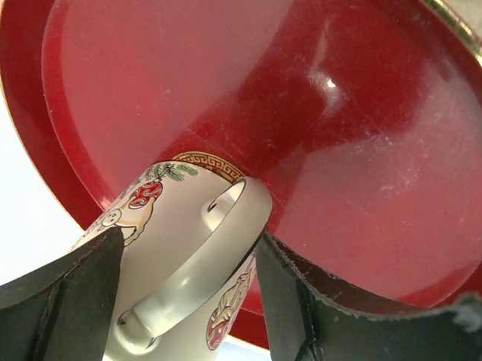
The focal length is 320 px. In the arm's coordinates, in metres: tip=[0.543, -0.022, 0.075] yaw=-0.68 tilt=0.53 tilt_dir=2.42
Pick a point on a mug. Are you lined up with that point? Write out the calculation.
Mug: at (189, 217)
Where the gripper would land: (189, 236)
Error right in the picture ≈ -0.004 m
Error up in the picture ≈ 0.003 m
Picture right, in the arm's axes = (cos(yaw), sin(yaw)) = (cos(-0.68), sin(-0.68)) = (0.778, -0.629)
Picture up, in the arm's axes = (-sin(yaw), cos(yaw)) = (0.629, 0.778)
Move = error right * picture right + error up * picture up = -0.004 * (0.778, -0.629) + 0.003 * (0.629, 0.778) = (-0.001, 0.005) m
Target = tip + move = (0.543, -0.022) + (-0.001, 0.005) = (0.542, -0.017) m
Length of the move = sqrt((-0.001)^2 + 0.005^2) = 0.005 m
Lined up (within 0.02 m)? 0.005 < 0.02, so yes
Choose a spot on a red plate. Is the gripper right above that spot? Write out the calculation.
Red plate: at (334, 93)
Where the gripper would land: (189, 236)
Error right in the picture ≈ 0.034 m
Error up in the picture ≈ 0.055 m
Picture right, in the arm's axes = (cos(yaw), sin(yaw)) = (cos(-0.68), sin(-0.68)) = (0.778, -0.629)
Picture up, in the arm's axes = (-sin(yaw), cos(yaw)) = (0.629, 0.778)
Move = error right * picture right + error up * picture up = 0.034 * (0.778, -0.629) + 0.055 * (0.629, 0.778) = (0.061, 0.021) m
Target = tip + move = (0.543, -0.022) + (0.061, 0.021) = (0.604, -0.001) m
Length of the move = sqrt(0.061^2 + 0.021^2) = 0.065 m
Lined up (within 0.02 m)? 0.065 >= 0.02, so no
